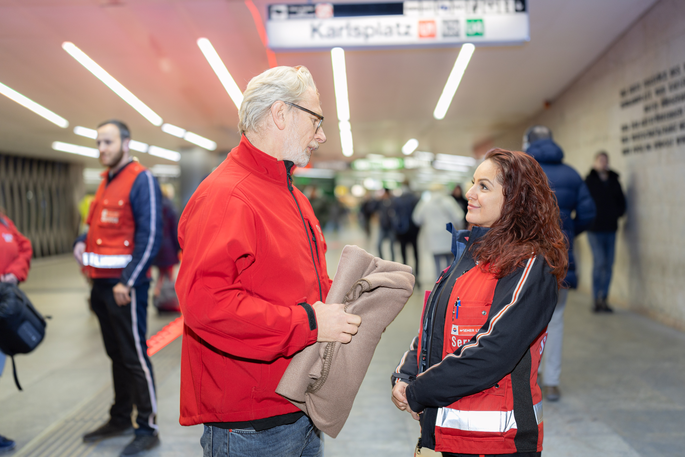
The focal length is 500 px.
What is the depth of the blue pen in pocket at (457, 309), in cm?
146.0
